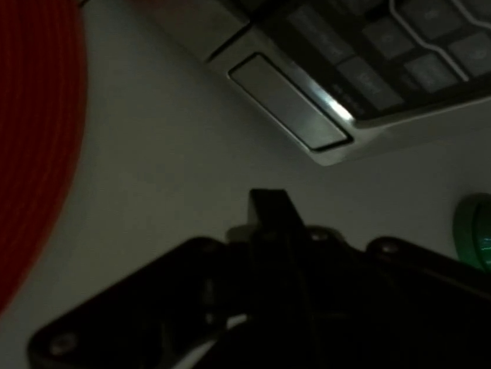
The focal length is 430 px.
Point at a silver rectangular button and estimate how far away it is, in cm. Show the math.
Location: (254, 75)
Endpoints: (243, 63), (331, 145)
Span in pixels = sqrt((331 - 243)**2 + (145 - 63)**2) = 120 px
Physical span ~ 6.2 cm
Distance = focal length * physical span / span in pixels = 430 * 6.2 / 120 = 22.2 cm
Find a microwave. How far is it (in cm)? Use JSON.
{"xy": [389, 53], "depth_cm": 16.0}
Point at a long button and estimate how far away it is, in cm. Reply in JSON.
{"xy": [355, 70], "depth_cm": 17.4}
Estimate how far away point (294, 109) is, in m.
0.211
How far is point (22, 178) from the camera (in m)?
0.188
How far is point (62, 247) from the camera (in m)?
0.193
